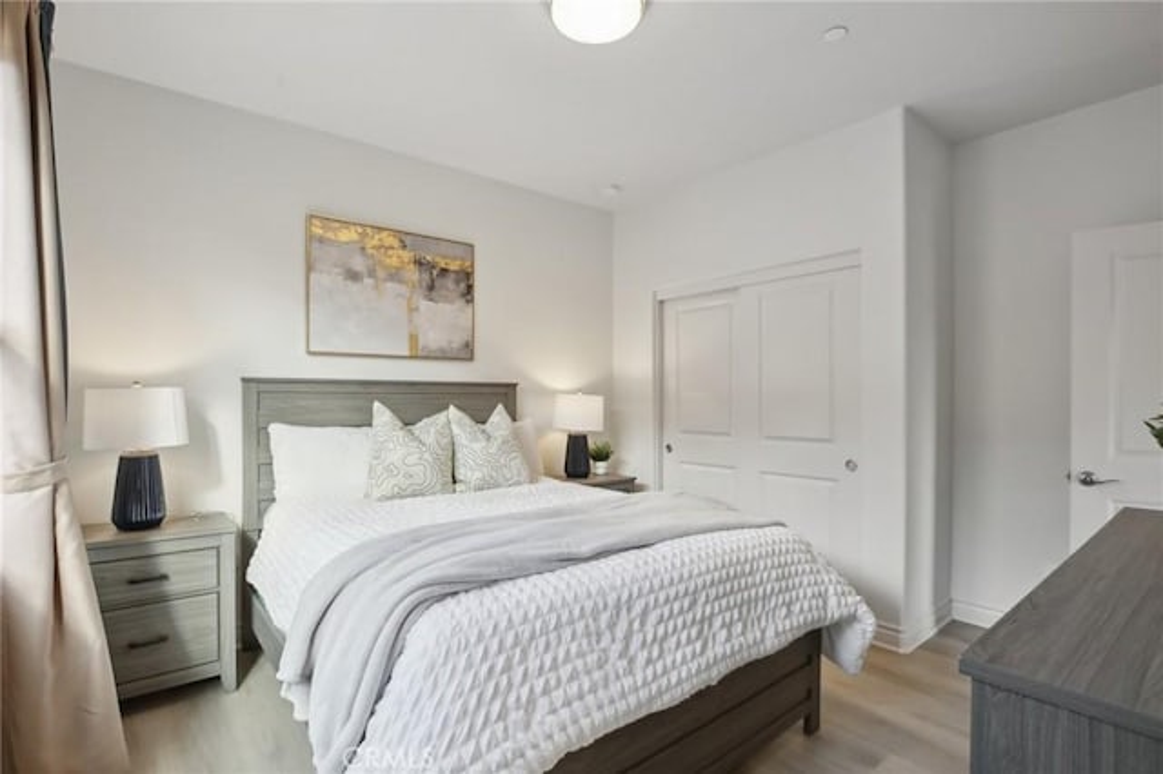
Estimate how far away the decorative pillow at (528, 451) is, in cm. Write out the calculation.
Edges: (522, 420), (541, 477)
Actual size: about 37.4 cm
Apparent size = sqrt((541 - 522)^2 + (477 - 420)^2) = 60 px
Focal length: about 570 px
Distance = focal length * actual size / apparent size = 570 * 37.4 / 60 = 355.3 cm
